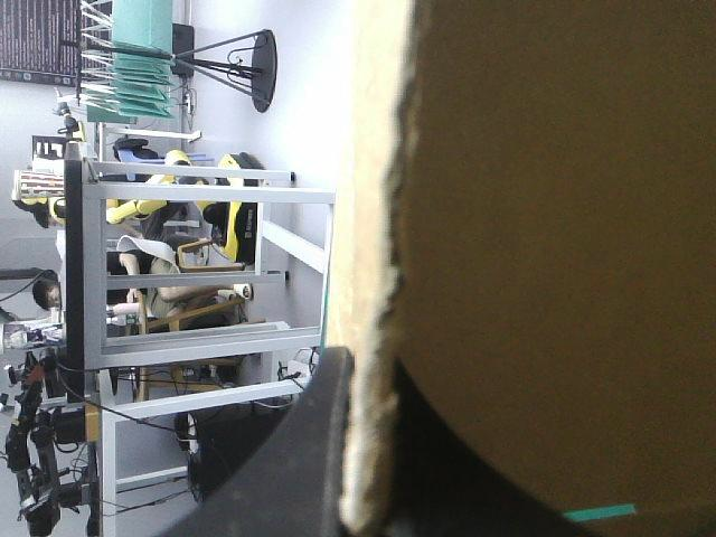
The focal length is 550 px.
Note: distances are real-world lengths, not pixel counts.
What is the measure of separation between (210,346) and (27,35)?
10.157 feet

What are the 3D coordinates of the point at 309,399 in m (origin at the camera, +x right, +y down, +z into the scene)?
(-0.007, 0.027, 0.092)

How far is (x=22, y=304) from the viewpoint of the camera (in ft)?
8.083

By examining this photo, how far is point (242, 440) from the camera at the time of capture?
227.4 cm

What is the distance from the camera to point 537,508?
62mm

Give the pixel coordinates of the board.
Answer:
(559,224)

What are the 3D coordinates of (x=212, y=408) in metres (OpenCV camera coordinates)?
(-0.574, 0.682, 2.255)

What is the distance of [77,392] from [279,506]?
2045mm

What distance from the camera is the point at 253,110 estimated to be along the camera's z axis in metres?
3.677

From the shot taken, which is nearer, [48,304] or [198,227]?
[48,304]

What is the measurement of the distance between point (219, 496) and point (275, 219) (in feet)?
10.582

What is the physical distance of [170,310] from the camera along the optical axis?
3.587 meters

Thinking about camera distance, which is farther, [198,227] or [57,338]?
[198,227]

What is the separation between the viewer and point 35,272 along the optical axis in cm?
252.9

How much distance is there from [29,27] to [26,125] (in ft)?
2.259

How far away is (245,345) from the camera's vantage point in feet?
7.292

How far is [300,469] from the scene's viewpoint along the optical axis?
73 mm
